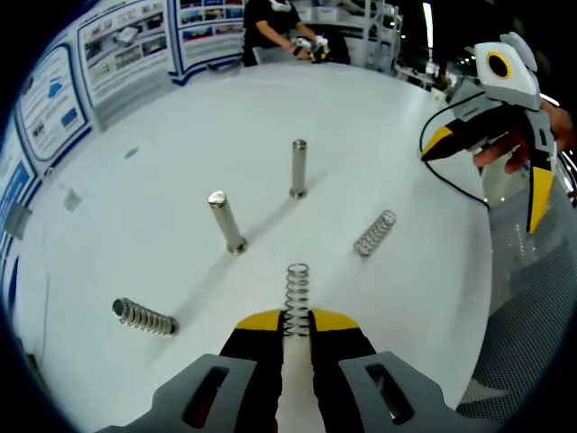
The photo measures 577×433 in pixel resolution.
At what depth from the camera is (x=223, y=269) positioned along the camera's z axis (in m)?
0.139

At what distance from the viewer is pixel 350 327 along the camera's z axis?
0.262 feet

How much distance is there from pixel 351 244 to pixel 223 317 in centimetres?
11.6

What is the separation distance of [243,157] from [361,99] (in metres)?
0.391

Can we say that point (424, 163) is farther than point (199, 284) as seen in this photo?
Yes

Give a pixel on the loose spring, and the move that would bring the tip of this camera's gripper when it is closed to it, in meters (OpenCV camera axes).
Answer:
(373, 234), offset (0.065, -0.048, 0.033)

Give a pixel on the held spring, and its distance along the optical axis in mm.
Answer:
(296, 286), 133 mm

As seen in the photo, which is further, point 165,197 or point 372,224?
point 165,197

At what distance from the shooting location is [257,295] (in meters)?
0.128

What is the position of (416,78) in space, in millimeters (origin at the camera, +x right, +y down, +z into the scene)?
(3292, -3757, 3187)

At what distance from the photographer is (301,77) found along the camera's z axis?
1.891 ft

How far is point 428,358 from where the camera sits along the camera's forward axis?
0.294ft

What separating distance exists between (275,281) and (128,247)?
0.527 ft

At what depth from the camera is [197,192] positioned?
7.50 inches

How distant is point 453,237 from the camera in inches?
6.11

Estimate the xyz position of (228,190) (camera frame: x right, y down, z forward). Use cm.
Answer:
(-6.6, -3.1, 19.1)

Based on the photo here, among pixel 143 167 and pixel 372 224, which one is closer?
pixel 372 224

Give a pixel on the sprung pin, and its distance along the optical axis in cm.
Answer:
(142, 315), 7.6 cm

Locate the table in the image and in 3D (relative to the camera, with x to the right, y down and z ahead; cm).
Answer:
(361, 117), at (13.7, -20.3, 32.1)

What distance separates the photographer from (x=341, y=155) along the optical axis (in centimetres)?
23.2

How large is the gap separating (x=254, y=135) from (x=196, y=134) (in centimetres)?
11.1
